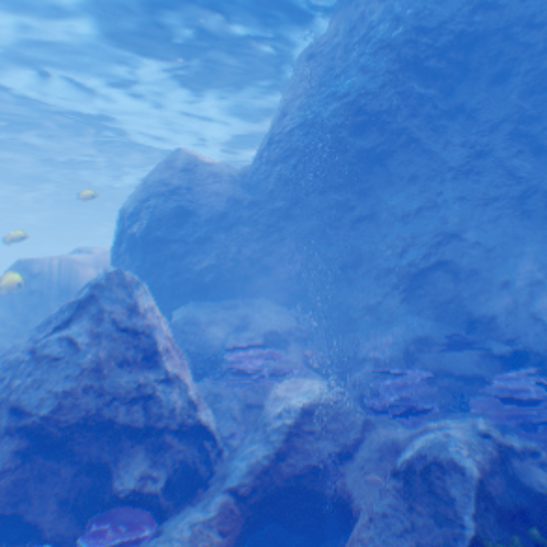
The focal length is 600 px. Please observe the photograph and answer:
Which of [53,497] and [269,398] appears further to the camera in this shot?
[269,398]

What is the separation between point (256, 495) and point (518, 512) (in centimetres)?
345

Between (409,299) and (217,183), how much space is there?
5271 millimetres

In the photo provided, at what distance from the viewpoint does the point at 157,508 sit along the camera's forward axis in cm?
892

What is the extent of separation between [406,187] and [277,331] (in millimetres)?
4158

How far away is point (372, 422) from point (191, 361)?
13.9 ft

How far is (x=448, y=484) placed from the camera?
7458 millimetres

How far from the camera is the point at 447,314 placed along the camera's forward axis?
12.4 meters

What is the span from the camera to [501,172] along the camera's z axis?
12543 millimetres

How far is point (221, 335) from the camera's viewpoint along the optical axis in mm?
13153

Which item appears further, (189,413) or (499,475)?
(189,413)

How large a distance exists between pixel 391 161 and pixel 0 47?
12918 millimetres

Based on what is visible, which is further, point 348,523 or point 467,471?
point 348,523

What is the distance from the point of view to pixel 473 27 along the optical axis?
40.1ft

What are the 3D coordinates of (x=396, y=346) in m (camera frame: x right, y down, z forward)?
(2.52, 1.35, 12.15)

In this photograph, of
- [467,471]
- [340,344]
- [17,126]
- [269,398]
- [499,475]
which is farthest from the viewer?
[17,126]

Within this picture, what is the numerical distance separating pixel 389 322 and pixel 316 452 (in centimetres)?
404

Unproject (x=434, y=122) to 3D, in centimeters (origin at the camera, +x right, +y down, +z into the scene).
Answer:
(367, -344, 1283)

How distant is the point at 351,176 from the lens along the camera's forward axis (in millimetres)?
13386

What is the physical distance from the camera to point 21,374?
8.94m

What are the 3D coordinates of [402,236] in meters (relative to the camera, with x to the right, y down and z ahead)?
(2.84, -0.86, 12.80)

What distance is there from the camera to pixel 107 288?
9763mm

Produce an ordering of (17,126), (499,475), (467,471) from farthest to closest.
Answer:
(17,126) → (499,475) → (467,471)
